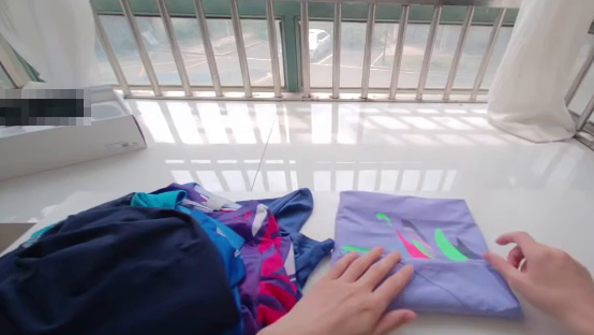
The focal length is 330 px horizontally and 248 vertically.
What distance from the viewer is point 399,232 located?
0.481 meters

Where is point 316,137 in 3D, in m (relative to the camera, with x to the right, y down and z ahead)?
(0.082, -0.158, 1.324)

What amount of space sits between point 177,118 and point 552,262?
126.6 cm

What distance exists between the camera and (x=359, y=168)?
4.641 ft

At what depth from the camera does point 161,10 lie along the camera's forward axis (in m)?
0.983

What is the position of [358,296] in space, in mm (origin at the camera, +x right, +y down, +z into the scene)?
(65, 174, 351)

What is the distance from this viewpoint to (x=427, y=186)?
145.6cm

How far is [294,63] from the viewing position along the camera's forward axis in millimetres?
1125

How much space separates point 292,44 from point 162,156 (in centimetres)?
89.5

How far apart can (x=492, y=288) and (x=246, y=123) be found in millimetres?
1101

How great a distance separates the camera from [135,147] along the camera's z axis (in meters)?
0.908

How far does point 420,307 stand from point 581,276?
0.577ft

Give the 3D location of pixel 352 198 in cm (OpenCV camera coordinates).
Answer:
(9.2, 6.5, 54.2)

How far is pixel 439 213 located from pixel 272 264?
268 millimetres

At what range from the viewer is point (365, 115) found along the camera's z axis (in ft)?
3.818

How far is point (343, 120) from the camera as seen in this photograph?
1.212 meters

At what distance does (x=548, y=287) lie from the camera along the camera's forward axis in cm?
32.1
